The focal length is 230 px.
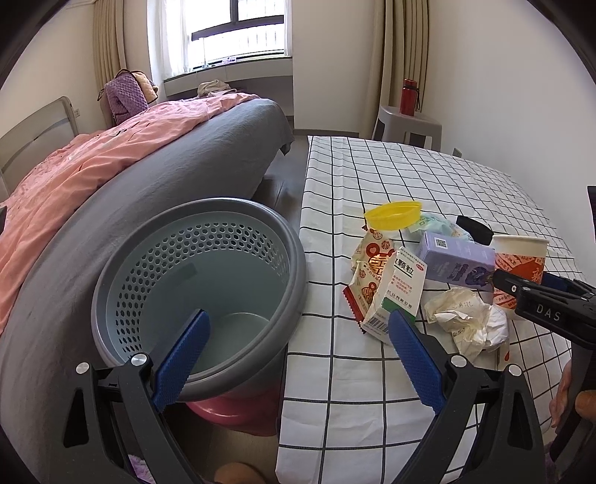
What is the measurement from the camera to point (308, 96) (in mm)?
1612

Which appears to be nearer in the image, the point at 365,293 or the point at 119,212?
the point at 365,293

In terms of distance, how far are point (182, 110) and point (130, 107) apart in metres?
1.120

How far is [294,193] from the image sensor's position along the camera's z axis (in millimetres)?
1246

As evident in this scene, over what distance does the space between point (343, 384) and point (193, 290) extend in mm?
318

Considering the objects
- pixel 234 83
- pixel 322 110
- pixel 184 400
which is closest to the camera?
pixel 184 400

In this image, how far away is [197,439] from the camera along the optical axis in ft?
1.560

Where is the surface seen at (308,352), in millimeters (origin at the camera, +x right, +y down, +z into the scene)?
(8, 81, 176)

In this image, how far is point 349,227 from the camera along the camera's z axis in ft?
0.962

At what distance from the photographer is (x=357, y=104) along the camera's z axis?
1.584m

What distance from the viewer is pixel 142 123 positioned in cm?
64.3

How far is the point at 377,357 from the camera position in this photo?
17.4cm

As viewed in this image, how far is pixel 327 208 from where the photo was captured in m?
0.318

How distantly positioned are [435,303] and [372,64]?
185.8cm

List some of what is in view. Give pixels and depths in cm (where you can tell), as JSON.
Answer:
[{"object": "yellow lid", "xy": [393, 214], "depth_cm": 26.2}, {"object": "snack wrapper", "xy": [369, 272], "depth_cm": 21.8}, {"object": "pink blanket", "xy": [75, 168]}, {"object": "pink stool", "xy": [238, 410], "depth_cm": 32.8}, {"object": "grey bed", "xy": [168, 168], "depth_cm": 40.4}, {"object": "grey perforated bin", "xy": [201, 283], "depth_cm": 38.4}]

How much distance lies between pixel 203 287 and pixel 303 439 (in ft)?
1.069

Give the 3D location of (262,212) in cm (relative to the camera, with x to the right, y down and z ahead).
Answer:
(-4.5, -5.2, 27.9)

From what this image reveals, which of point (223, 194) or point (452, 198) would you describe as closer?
point (452, 198)
